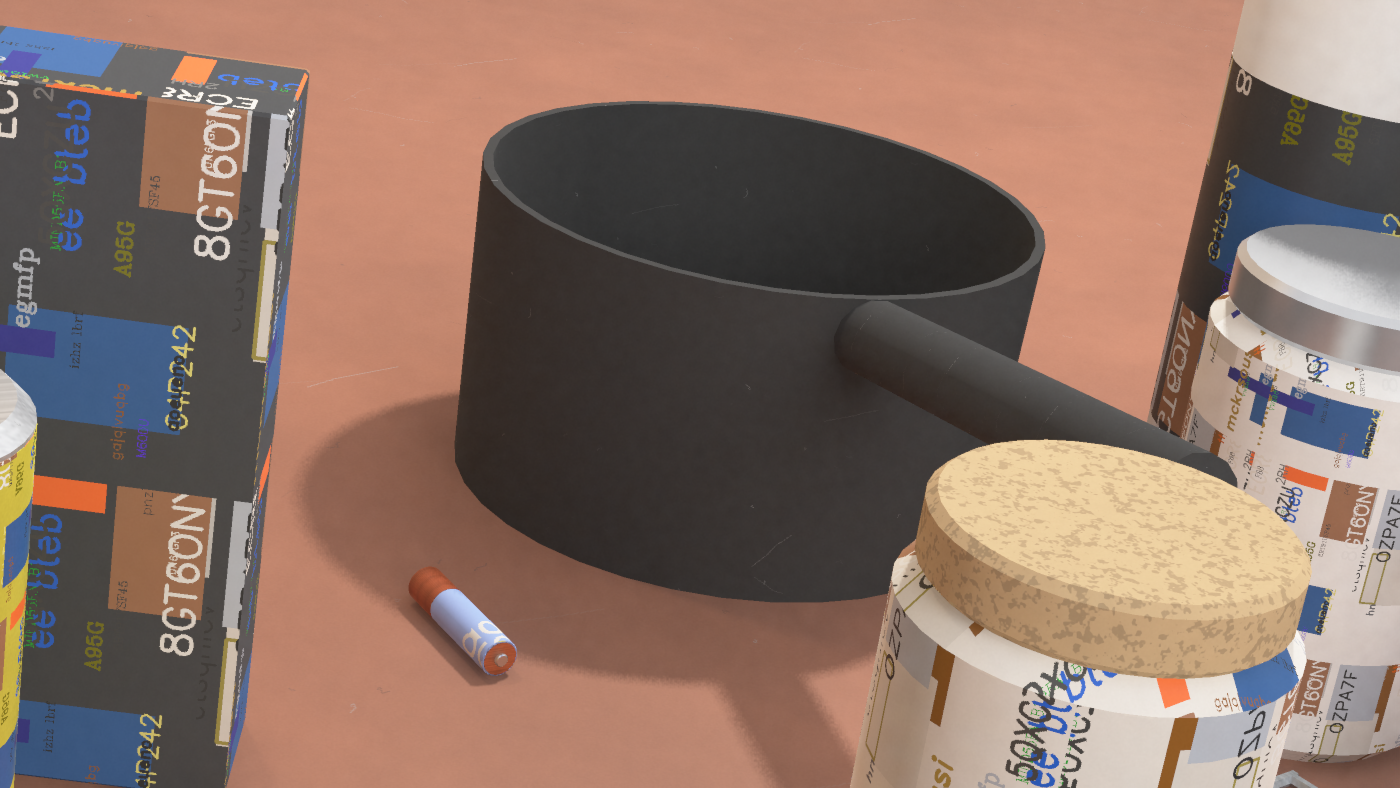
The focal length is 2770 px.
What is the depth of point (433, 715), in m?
0.70
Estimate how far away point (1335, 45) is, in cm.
77.9
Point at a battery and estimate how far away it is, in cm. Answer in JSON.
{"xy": [462, 621], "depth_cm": 73.4}
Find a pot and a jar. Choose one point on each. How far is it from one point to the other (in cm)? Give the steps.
Pot: pixel (740, 380), depth ≈ 76.2 cm
Jar: pixel (1085, 628), depth ≈ 49.0 cm
Gap in the image plane ≈ 7.3 cm
Depth gap = 76.2 - 49.0 = 27.2 cm
Total distance = √(gap in the image plane² + depth gap²) = √(7.3² + 27.2²) = 28.2 cm
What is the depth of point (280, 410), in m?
0.86
